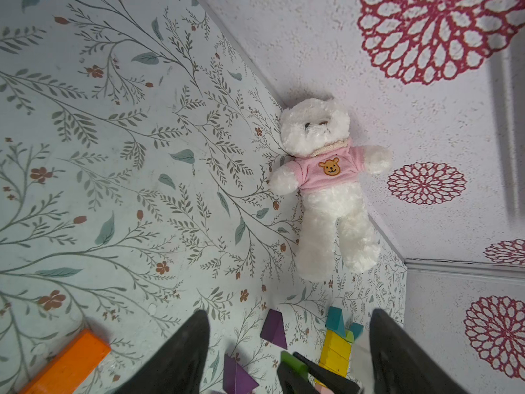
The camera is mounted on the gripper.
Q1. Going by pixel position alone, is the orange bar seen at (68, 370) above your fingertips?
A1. No.

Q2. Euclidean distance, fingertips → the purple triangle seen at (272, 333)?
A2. About 0.282 m from the purple triangle seen at (272, 333).

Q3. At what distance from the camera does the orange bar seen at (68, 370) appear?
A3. Estimated at 0.188 m.

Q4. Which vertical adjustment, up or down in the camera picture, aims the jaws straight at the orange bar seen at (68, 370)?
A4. Should be down.

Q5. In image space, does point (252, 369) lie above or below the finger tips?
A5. In the picture, point (252, 369) is below the finger tips.

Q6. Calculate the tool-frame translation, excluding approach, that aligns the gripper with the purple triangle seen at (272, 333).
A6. The alignment correction needed for the purple triangle seen at (272, 333) in gripper coordinates is 0.032 m left and 0.238 m down.

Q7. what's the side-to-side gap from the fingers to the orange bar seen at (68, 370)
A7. That's 0.192 m left.

